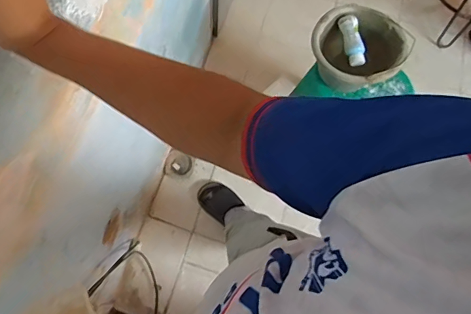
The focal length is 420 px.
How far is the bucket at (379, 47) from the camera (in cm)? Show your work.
Edge pixels: (310, 45), (414, 45)
Actual size ≈ 29.8 cm
Size in the image = 414 - 310 = 104 px
Depth = focal length · actual size / size in the image = 420 · 29.8 / 104 = 120.3 cm
